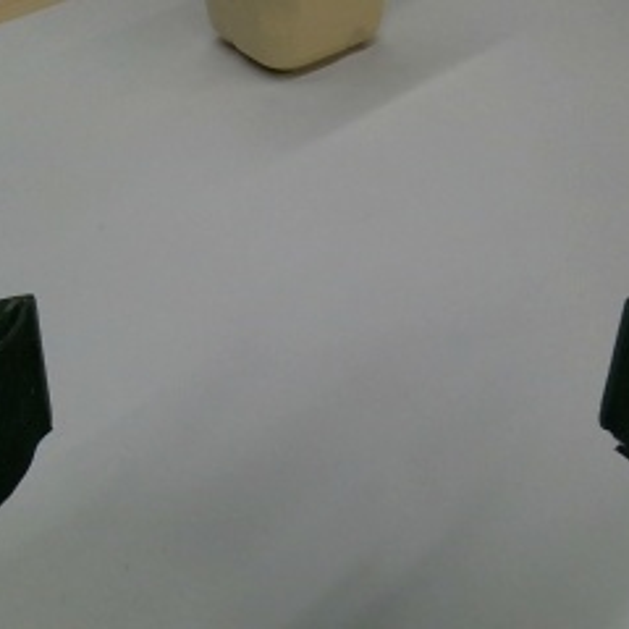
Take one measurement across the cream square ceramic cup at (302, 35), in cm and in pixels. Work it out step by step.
Actual size ~ 8.5 cm
Edge pixels: (221, 35), (373, 35)
Size in pixels = 373 - 221 = 152 px
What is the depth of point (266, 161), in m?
0.263
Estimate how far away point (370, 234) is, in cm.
22.9
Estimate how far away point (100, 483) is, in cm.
16.8
